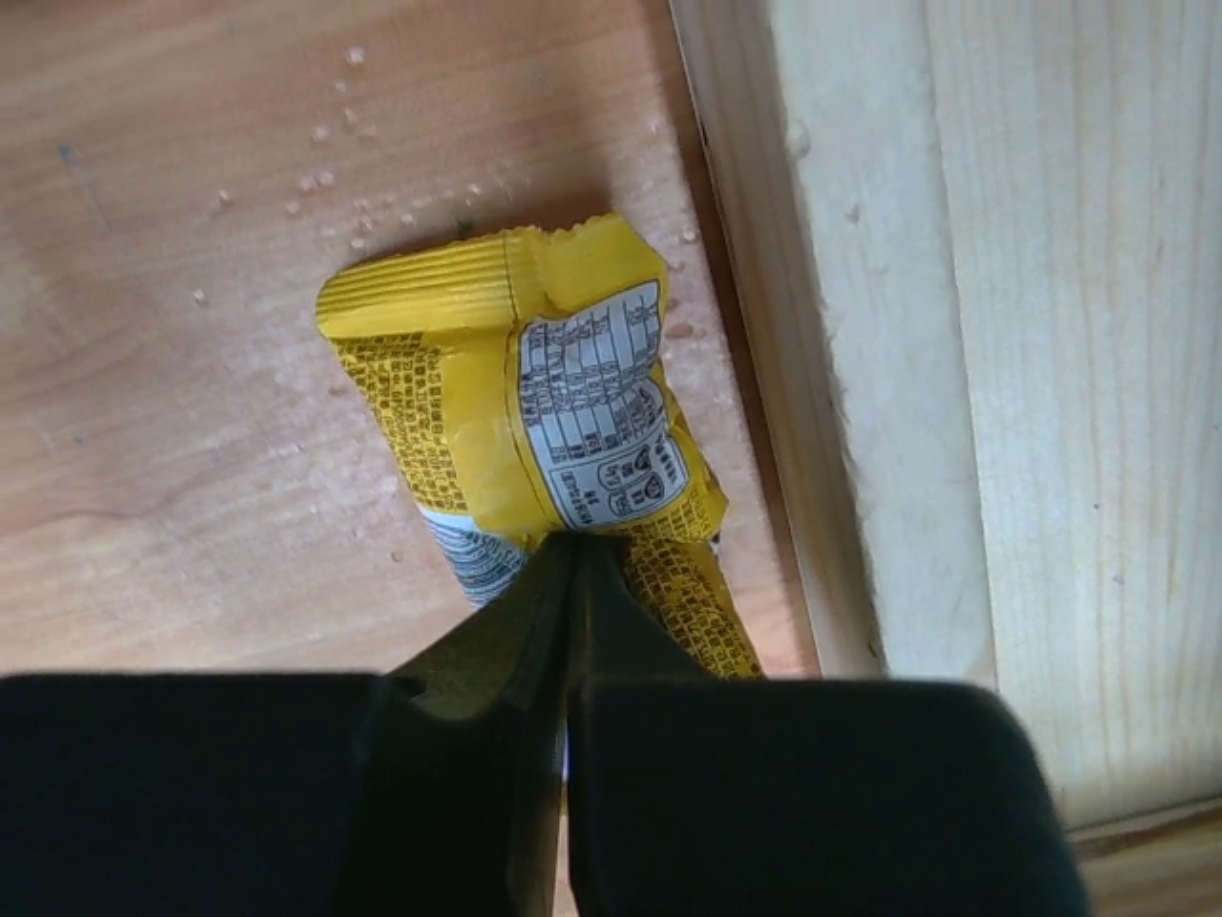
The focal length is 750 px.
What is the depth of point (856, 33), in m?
0.073
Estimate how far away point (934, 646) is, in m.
0.104
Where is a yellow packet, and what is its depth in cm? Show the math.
Position in the image: (499, 352)
Opposite edges: (476, 239), (552, 529)
Apparent size = sqrt((552 - 476)^2 + (529 - 239)^2) = 300 px
Real size: about 4.9 cm
Distance = focal length * real size / apparent size = 750 * 4.9 / 300 = 12.3 cm
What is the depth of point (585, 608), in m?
0.102
